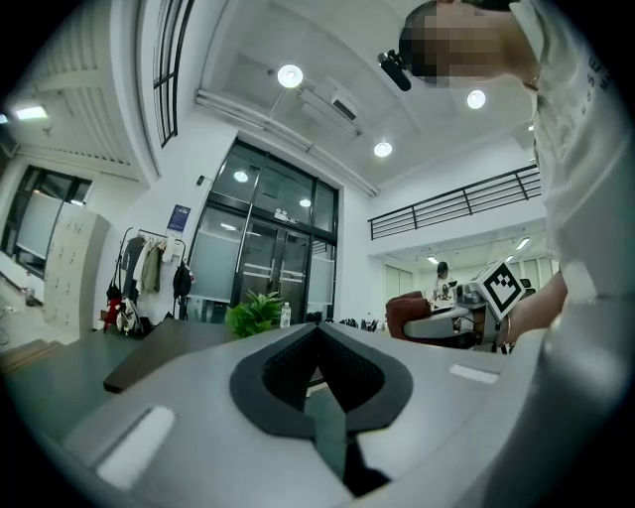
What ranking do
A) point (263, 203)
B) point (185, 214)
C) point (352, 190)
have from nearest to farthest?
point (185, 214)
point (263, 203)
point (352, 190)

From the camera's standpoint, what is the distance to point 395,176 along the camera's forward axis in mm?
4550

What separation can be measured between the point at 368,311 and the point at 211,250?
4386 millimetres

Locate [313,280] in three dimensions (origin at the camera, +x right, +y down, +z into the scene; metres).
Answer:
(-0.108, 0.750, 3.717)

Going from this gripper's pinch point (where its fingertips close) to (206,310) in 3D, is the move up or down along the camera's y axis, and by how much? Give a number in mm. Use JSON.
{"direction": "down", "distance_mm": 1062}

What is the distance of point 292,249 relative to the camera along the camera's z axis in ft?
11.44

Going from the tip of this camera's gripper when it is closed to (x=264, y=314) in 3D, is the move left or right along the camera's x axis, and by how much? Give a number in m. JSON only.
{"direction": "left", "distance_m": 0.195}

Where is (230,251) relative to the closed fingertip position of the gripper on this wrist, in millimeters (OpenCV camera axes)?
(-1707, -33, 2597)

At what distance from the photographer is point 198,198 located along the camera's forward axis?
2.17 metres

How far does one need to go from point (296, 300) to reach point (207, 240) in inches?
88.01

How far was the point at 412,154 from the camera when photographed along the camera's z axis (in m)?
3.60

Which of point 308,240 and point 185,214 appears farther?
point 308,240

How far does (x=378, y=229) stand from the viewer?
464.0 centimetres

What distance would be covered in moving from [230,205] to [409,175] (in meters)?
5.19

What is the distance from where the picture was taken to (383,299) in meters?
4.83

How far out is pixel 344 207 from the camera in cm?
441.2

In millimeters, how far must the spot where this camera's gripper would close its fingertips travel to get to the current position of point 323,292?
3897

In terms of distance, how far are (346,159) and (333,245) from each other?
2.81 m

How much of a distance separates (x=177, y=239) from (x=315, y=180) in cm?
381.8

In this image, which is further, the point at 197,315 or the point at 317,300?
the point at 317,300

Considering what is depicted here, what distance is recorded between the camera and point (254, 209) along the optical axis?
3015 millimetres

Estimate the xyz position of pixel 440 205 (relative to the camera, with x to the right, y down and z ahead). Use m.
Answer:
(3.213, -1.171, 3.203)

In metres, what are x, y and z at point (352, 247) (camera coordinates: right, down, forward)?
(1.031, -0.086, 4.296)

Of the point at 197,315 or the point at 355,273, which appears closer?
the point at 197,315

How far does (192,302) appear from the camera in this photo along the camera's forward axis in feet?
7.24

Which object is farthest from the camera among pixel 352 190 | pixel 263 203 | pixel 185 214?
pixel 352 190

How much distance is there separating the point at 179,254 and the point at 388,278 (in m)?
6.06
